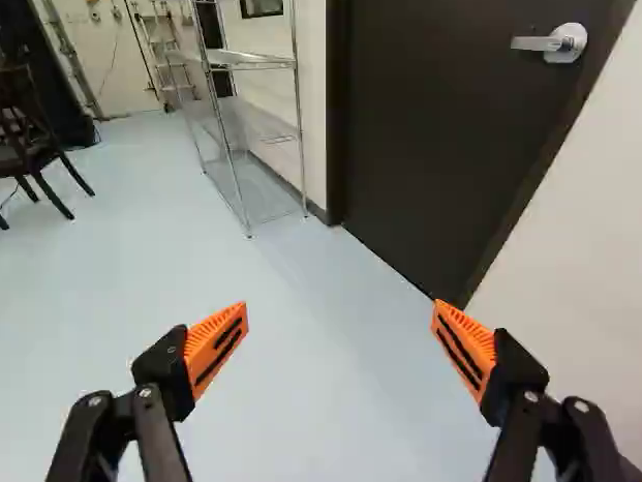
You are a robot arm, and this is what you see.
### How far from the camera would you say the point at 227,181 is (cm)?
214.3 centimeters.

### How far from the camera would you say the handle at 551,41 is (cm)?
50.3 centimeters.

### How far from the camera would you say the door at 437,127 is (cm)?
83.6 centimeters.

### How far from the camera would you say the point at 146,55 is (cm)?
434.3 centimeters.

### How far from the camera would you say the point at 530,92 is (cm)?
59.5 centimeters.

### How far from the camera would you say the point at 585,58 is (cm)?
47.1 centimeters.

